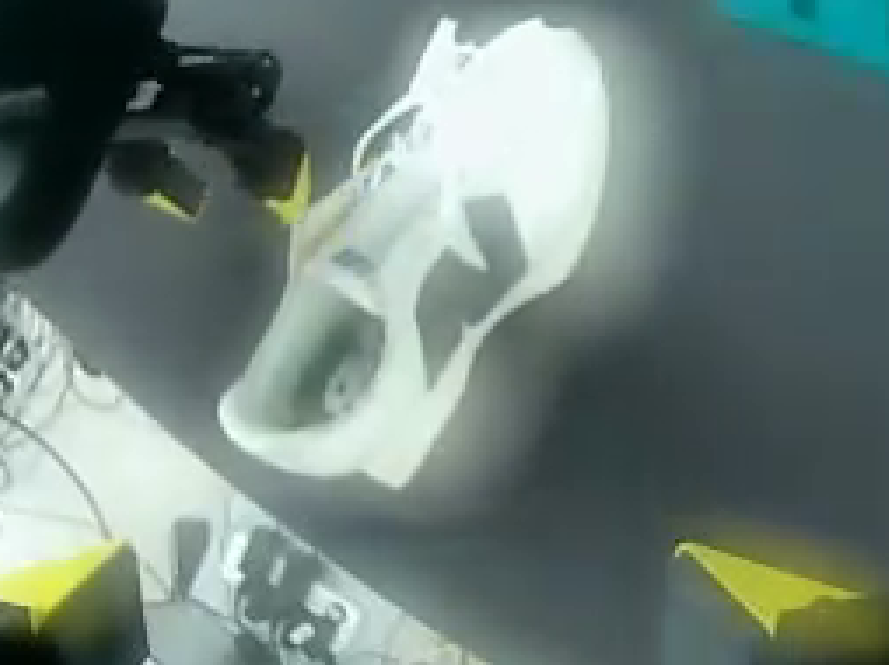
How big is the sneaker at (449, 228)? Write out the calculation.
Actual size ≈ 28.1 cm
Edges: (282, 468), (581, 41)
Apparent size = √((581 - 282)² + (468 - 41)²) = 521 px
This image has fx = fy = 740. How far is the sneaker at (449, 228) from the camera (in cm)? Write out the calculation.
Depth = focal length × actual size / apparent size = 740 × 28.1 / 521 = 39.9 cm
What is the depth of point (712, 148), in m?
0.39
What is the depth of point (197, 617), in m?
1.19
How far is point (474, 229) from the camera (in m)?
0.37
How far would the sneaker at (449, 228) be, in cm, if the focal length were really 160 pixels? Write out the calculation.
Depth = focal length × actual size / apparent size = 160 × 28.1 / 521 = 8.6 cm
